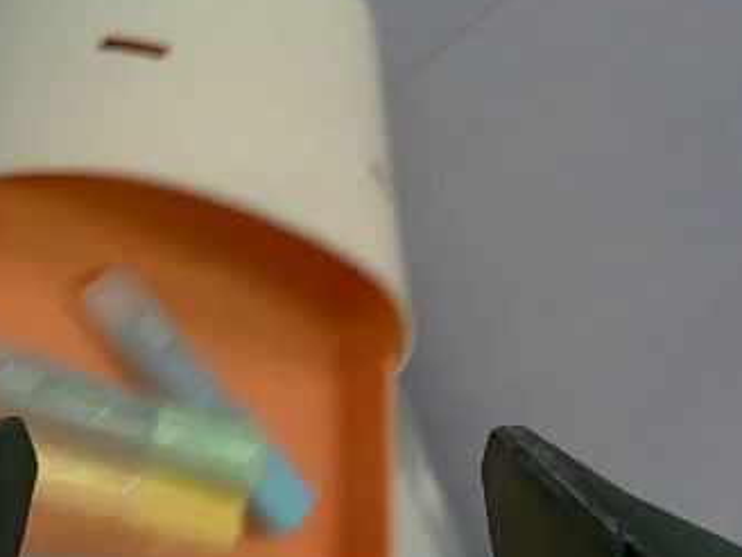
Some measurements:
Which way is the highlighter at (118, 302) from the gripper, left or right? Left
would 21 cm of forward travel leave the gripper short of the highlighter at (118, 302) No
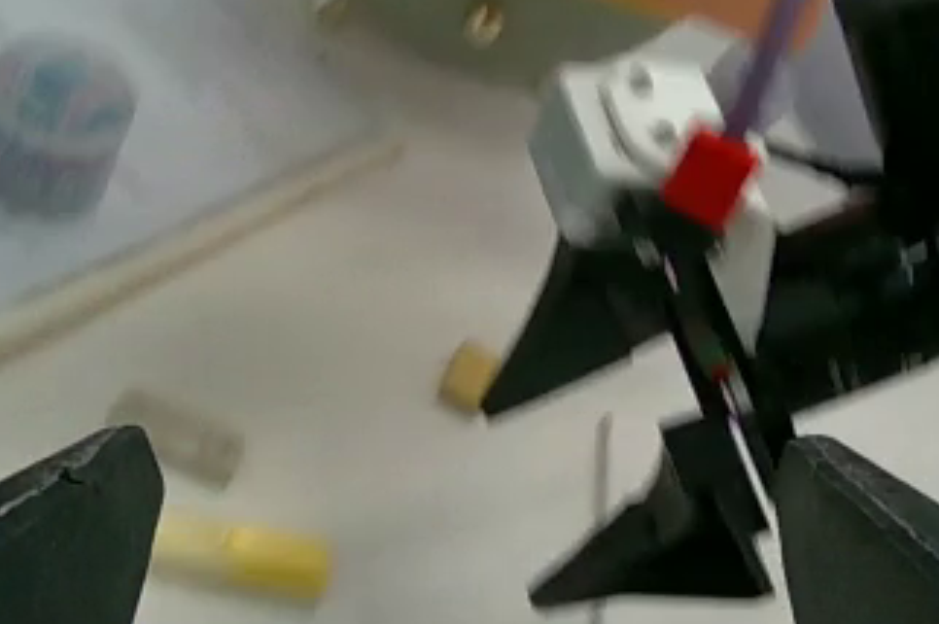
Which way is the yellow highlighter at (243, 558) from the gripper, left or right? Left
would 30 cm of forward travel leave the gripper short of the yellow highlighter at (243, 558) No
